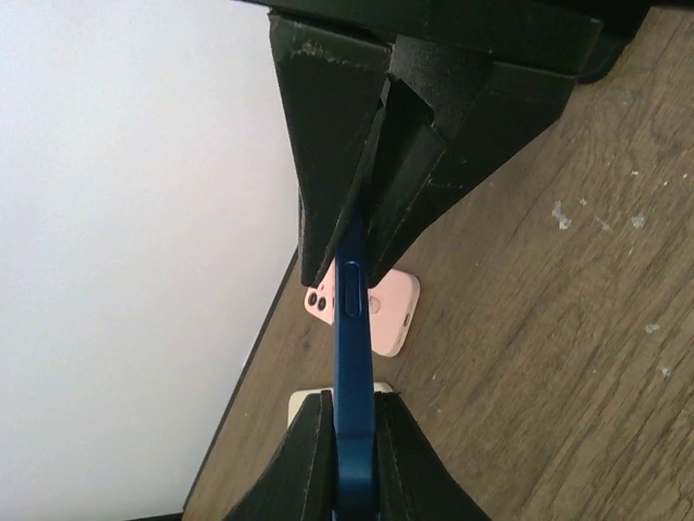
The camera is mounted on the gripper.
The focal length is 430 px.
pixel column 362, row 315 camera distance ... 4 in
range to pixel column 511, row 225 ... 12 in
pixel column 268, row 481 distance to camera ... 2 in
pixel column 402, row 267 vs pixel column 637, row 407 farther ... pixel column 402, row 267
pixel column 221, row 25 depth (from camera) ... 17 in
viewer distance to pixel column 339, row 381 ... 3 in
